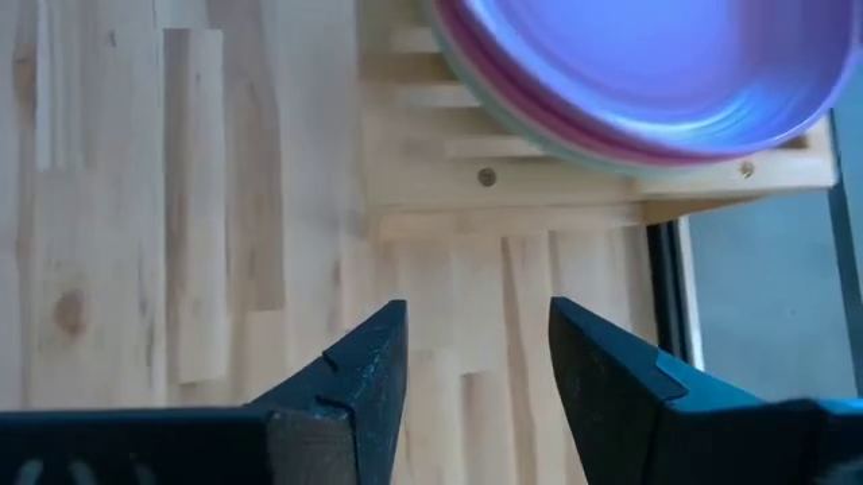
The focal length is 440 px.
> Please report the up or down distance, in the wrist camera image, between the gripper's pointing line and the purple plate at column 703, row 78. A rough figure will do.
6 cm up
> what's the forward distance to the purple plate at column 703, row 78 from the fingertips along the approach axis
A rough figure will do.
10 cm
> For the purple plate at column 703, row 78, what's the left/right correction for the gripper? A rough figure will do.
10 cm to the right
